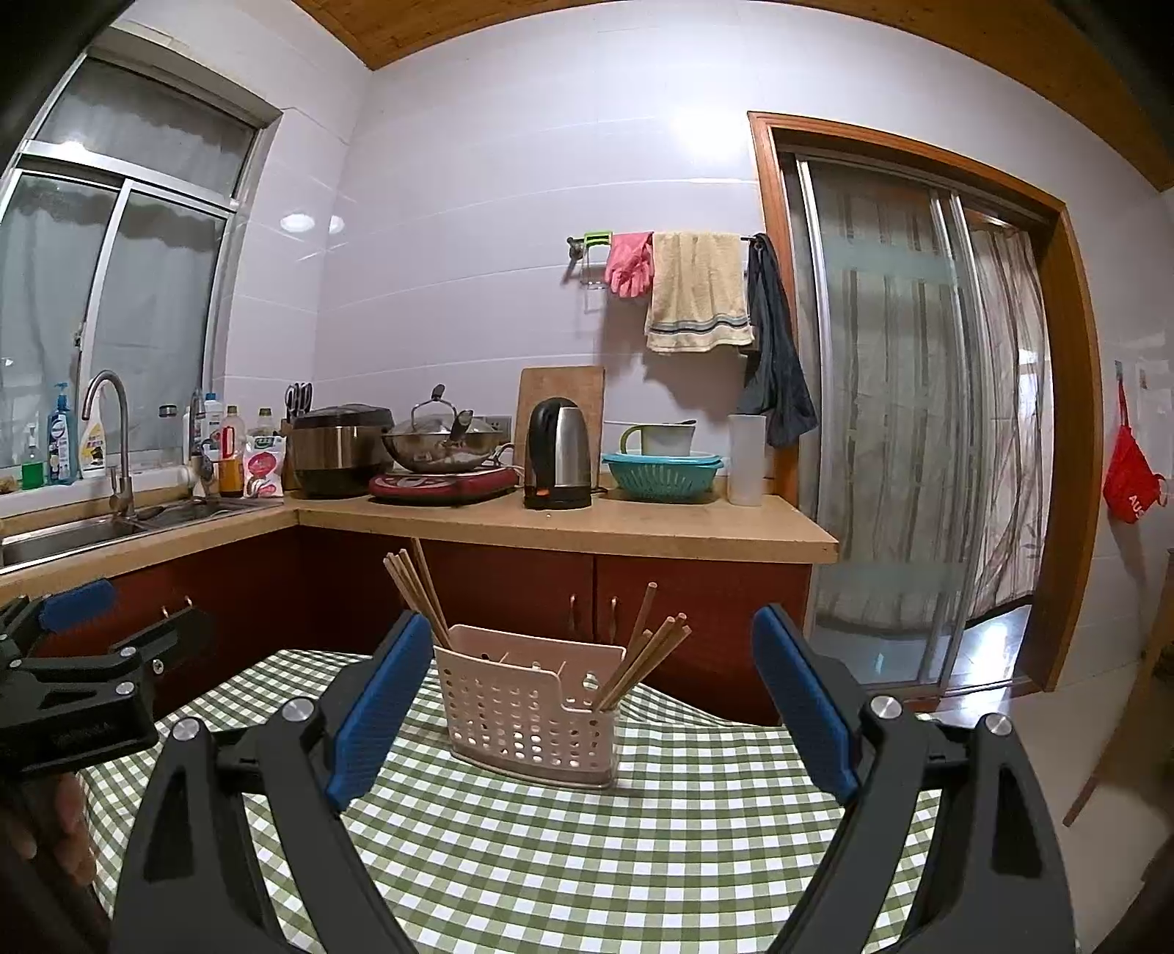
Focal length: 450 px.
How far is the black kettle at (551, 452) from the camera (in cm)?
97.0
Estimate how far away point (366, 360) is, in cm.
146.9
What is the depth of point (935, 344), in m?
1.248
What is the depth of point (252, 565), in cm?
77.9
